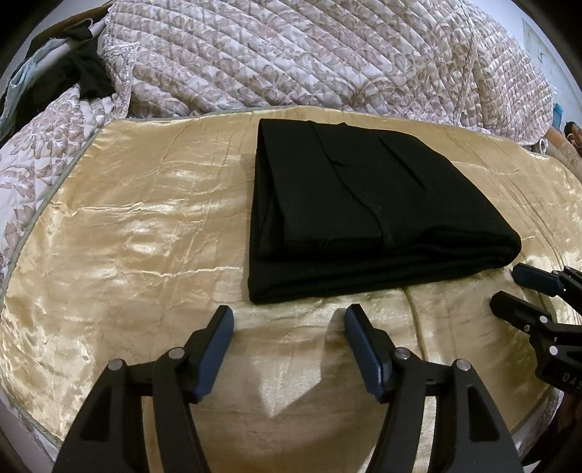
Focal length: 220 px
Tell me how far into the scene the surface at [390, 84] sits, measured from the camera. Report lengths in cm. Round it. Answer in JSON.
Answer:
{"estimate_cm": 32}
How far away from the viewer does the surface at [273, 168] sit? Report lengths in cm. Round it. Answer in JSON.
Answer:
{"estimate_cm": 15}
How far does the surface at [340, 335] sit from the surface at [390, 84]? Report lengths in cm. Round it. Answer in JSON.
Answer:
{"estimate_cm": 46}
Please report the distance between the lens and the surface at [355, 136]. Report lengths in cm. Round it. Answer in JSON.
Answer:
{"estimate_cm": 19}
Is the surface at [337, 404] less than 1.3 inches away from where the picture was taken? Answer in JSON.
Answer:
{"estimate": false}
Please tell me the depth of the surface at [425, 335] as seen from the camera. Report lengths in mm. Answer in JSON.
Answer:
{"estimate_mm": 102}
